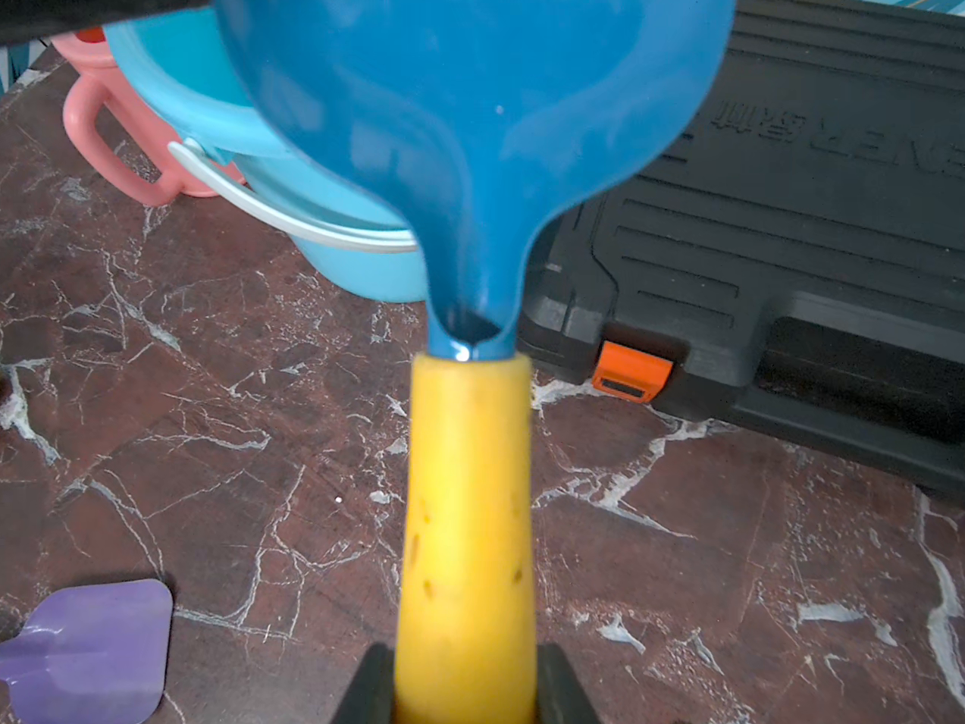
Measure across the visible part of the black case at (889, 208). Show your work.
Physical size ≈ 26.7 cm
Endpoints: (853, 457), (919, 11)
Size in the image = √((919 − 853)² + (457 − 11)²) = 451 px
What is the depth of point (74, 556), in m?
0.33
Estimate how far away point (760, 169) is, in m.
0.29
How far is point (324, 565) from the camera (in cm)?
31.0
